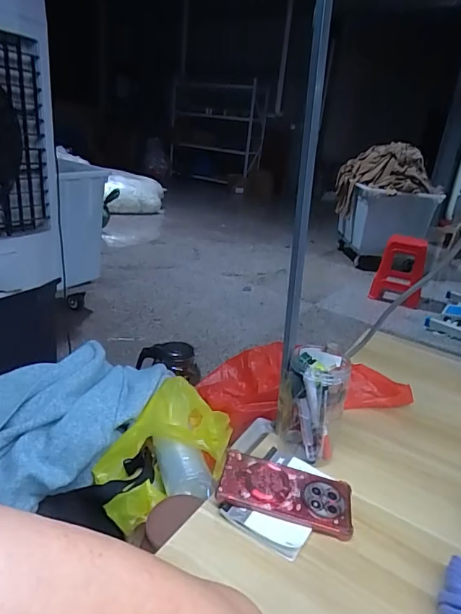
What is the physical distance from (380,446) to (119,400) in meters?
0.439

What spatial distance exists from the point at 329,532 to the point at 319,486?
58 mm

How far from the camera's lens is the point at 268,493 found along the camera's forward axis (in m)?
0.527

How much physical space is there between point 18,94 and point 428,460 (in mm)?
1539

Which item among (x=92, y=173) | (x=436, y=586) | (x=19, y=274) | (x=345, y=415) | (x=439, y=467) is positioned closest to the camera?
(x=436, y=586)

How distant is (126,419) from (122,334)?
5.413 ft

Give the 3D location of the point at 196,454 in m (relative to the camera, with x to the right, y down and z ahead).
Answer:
(-0.052, 0.225, 0.656)

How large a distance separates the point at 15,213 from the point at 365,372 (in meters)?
1.289

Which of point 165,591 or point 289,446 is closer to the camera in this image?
point 165,591

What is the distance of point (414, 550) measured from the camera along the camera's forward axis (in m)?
0.496

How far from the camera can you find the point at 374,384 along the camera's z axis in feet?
2.513

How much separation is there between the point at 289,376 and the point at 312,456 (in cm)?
11.8

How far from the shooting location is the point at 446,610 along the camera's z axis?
41.9 cm

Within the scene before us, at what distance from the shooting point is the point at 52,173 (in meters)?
1.586

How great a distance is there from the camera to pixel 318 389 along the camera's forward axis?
1.901 ft

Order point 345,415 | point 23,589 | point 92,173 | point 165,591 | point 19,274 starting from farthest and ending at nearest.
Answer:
point 92,173, point 19,274, point 345,415, point 165,591, point 23,589

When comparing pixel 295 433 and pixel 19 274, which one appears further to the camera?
pixel 19 274

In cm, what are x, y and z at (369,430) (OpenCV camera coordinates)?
(22.0, 19.6, 68.1)

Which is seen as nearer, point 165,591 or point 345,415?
point 165,591

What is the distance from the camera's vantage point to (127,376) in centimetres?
84.5

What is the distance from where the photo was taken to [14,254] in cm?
148.7

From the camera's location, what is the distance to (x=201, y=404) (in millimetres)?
761

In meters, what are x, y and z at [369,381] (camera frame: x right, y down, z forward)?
(0.249, 0.132, 0.769)
